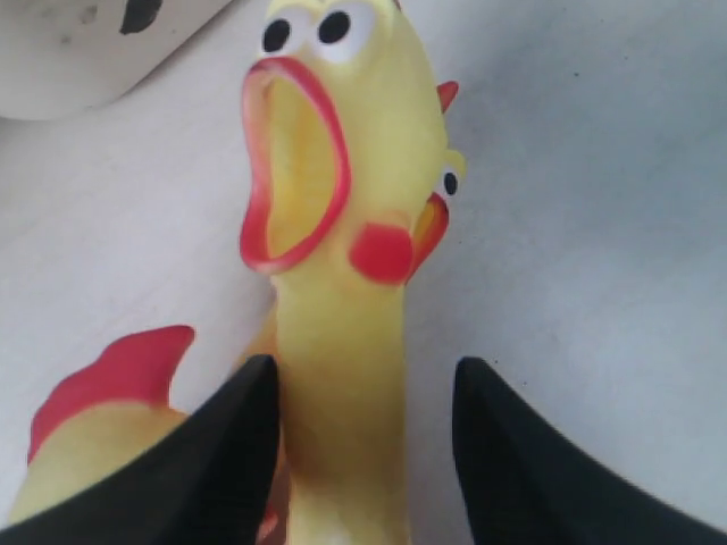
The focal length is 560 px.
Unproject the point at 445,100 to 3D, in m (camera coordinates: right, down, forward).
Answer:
(0.028, -0.049, 0.188)

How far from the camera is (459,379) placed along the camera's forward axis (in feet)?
0.355

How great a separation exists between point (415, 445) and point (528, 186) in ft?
0.309

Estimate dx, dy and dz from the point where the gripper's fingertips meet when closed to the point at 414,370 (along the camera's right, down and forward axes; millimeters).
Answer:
(15, 9, 65)

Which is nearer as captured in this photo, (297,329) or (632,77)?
(297,329)

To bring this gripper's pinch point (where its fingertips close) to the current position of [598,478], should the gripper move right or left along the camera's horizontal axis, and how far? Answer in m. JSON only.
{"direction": "right", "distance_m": 0.029}

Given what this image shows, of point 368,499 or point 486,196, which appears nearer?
point 368,499

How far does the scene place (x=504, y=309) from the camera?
187 millimetres

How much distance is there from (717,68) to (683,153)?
0.033 metres

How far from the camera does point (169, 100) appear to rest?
0.630 ft

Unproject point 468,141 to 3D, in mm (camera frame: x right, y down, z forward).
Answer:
(36, -36, 192)

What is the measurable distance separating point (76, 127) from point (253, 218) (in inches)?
4.84

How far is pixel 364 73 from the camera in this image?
100mm

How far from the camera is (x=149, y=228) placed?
0.617 ft

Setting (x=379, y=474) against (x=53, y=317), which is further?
(x=53, y=317)

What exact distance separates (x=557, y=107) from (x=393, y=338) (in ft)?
0.409

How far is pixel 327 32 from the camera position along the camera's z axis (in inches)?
3.90

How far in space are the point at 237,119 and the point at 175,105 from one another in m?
0.022

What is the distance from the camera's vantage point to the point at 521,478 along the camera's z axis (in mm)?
74

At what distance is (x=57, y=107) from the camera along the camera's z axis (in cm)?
17.2

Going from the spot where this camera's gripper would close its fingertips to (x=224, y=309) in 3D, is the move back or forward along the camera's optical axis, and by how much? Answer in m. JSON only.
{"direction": "forward", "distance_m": 0.066}

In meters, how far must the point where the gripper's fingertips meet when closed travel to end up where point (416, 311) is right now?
0.070

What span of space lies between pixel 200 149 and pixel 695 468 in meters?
0.194

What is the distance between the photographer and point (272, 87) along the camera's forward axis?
0.101 m

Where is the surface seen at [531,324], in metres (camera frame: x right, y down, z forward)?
(0.056, 0.026, 0.186)
